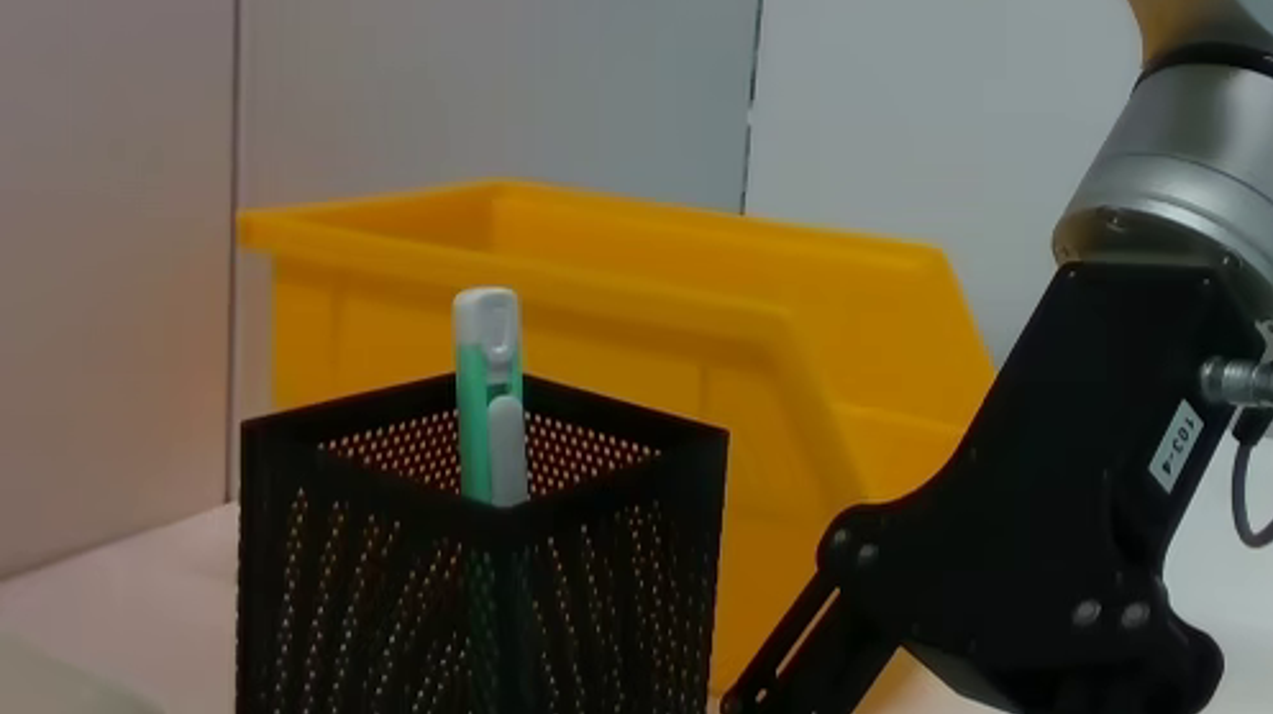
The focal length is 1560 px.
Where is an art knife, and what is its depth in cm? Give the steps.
Location: (487, 415)
Edges: (458, 398), (522, 395)
Size in pixels = √((522 − 458)² + (398 − 395)²) = 64 px
Physical size ≈ 1.4 cm
Depth = focal length × physical size / size in pixels = 1560 × 1.4 / 64 = 34.1 cm
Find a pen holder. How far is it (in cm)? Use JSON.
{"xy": [477, 669], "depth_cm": 29.0}
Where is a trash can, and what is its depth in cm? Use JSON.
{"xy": [667, 300], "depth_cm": 42.7}
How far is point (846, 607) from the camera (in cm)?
31.3
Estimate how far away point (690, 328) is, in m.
0.427
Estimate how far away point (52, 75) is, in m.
0.480
